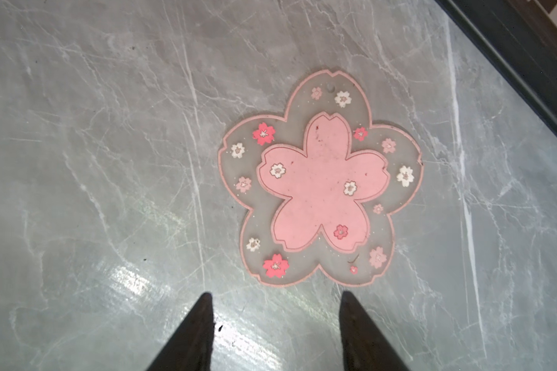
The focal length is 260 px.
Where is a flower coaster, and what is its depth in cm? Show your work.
Pixel: (320, 180)
Endpoints: (240, 246), (407, 134)
Apparent size = √((407 - 240)² + (246 - 134)²) = 201 px
Real size ≈ 15.0 cm
Depth = focal length × real size / apparent size = 260 × 15.0 / 201 = 19.4 cm
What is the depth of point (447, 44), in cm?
20.3
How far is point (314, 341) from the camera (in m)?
0.20
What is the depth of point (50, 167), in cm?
17.1
